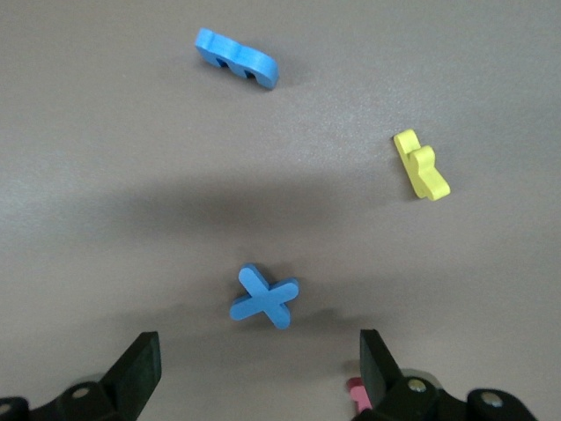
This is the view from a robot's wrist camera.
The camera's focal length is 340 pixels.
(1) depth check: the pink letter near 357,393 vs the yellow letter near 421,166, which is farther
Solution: The pink letter.
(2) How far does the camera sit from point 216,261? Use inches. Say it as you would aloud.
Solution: Seven inches.
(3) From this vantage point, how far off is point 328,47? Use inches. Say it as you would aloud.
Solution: Six inches.
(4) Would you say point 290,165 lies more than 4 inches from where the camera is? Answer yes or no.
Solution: Yes.
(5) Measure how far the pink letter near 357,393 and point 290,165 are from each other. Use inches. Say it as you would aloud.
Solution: Five inches.
